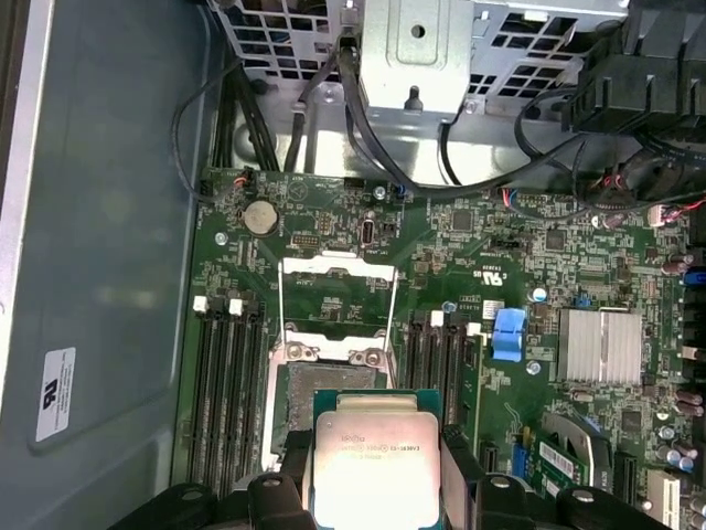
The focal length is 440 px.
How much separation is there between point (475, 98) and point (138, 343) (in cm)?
24.8

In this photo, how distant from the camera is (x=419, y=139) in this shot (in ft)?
0.941

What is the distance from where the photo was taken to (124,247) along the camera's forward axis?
0.192 metres

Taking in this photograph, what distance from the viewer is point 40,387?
0.144m

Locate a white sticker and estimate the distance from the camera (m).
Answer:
(55,393), 0.152 m

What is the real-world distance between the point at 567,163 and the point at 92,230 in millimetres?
262

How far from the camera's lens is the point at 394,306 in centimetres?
26.4

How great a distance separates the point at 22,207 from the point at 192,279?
0.150 meters

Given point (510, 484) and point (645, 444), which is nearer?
point (510, 484)

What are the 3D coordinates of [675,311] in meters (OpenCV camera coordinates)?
(0.199, 0.026, 0.265)

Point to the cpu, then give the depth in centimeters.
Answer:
(377,465), 14.7 centimeters

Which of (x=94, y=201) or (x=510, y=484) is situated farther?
(x=94, y=201)

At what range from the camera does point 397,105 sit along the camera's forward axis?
0.624ft

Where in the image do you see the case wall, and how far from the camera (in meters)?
(111, 221), 0.180 meters

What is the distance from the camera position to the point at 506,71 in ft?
0.823

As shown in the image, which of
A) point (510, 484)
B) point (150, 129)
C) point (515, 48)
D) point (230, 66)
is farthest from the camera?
point (230, 66)

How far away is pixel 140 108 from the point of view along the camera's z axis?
195mm

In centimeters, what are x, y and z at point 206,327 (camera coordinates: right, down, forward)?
(-8.5, 3.4, 25.9)

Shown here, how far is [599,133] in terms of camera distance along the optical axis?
22.3 cm

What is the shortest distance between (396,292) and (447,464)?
137 mm
